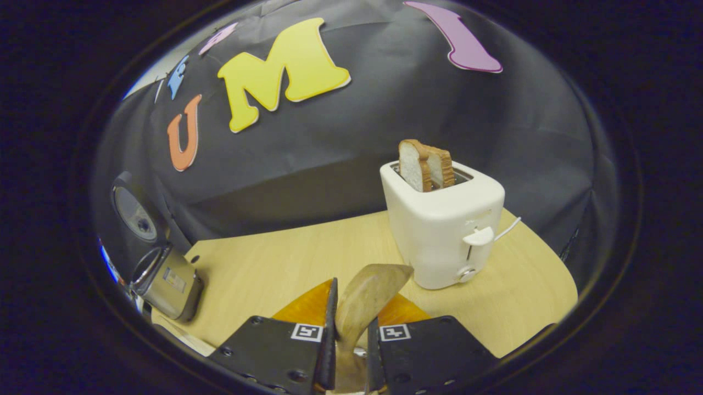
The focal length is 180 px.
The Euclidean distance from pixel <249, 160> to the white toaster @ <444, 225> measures 46cm.
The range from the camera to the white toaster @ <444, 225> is 16cm.
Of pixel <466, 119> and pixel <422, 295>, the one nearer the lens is pixel <422, 295>.
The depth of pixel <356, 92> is 28cm.
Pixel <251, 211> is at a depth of 50cm.
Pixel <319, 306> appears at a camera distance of 10cm.
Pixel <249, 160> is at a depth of 40cm.
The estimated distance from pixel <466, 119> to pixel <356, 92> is 24cm.
